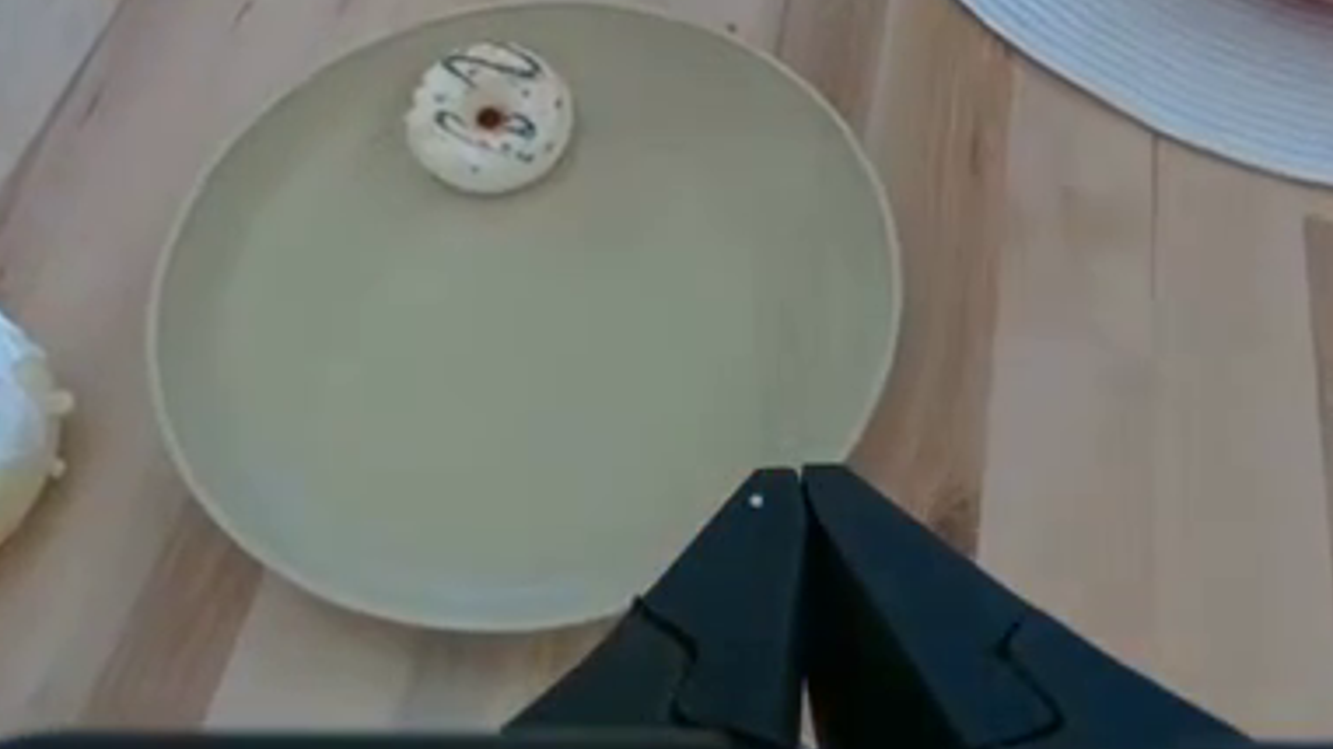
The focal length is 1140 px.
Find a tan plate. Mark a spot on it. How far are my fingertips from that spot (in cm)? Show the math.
Where the fingertips would meet: pixel (809, 524), depth ≈ 11.0 cm
Tan plate: pixel (481, 383), depth ≈ 30.4 cm
Forward = object depth - fingertip depth = 30.4 - 11.0 = 19.4 cm
Right of the fingertips ≈ -7.0 cm
Down from the fingertips ≈ -0.4 cm
Total distance = sqrt(forward^2 + right^2 + down^2) = sqrt(19.4^2 + (-7.0)^2 + (-0.4)^2) = 20.6 cm
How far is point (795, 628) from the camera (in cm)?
7.3
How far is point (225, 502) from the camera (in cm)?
26.8
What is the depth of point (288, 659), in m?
0.271
